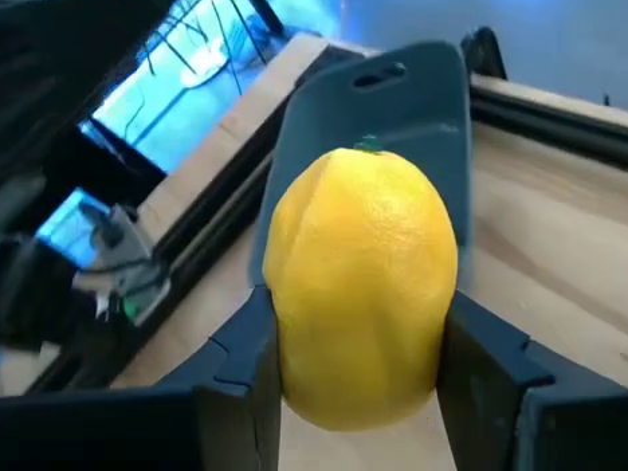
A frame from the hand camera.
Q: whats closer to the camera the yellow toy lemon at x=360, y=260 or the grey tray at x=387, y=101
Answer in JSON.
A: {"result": "yellow toy lemon"}
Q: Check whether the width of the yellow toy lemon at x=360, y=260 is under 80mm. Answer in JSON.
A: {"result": true}
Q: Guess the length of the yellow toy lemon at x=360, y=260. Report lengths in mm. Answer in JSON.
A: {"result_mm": 60}
